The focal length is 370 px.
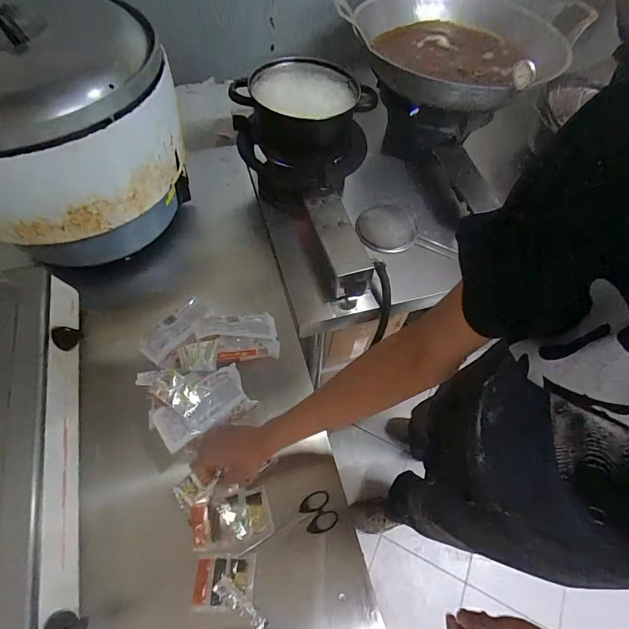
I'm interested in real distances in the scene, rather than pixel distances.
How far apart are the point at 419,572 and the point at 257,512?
0.983 metres

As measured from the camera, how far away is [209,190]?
3.412ft

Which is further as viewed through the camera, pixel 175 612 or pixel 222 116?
pixel 222 116

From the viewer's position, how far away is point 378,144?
931 mm

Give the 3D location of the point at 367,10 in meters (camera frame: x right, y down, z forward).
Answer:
(0.141, -0.804, 0.971)

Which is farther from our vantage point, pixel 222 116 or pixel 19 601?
pixel 222 116

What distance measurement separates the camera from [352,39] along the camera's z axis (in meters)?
0.898

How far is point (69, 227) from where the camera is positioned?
62.6cm

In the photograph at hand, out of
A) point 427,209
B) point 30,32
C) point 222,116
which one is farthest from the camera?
point 222,116

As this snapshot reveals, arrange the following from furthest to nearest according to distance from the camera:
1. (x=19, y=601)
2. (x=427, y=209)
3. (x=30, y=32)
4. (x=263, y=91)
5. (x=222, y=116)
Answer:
(x=222, y=116)
(x=427, y=209)
(x=263, y=91)
(x=30, y=32)
(x=19, y=601)

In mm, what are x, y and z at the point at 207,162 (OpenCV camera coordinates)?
(-287, -407, 981)

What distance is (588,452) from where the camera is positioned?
326 mm

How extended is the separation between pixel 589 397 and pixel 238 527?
508mm

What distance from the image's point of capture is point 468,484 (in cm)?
56.5

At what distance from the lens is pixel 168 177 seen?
71.2 cm

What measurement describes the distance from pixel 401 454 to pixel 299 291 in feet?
2.974

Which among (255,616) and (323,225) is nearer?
(255,616)

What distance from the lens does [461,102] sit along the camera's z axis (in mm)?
859

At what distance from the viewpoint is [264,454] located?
523 millimetres

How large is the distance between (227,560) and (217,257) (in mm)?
873

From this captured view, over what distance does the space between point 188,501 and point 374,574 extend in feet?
3.160

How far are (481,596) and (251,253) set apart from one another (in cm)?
136.4

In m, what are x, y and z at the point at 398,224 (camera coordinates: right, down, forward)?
(0.211, -0.224, 0.917)
